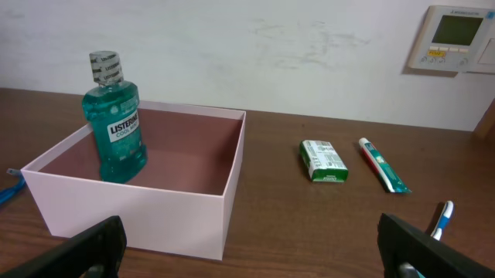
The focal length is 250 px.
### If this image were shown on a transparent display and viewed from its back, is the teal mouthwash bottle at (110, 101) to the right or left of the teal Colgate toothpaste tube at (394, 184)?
Right

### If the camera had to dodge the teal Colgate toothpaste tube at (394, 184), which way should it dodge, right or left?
Left

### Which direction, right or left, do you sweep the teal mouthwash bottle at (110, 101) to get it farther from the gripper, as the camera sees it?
Left

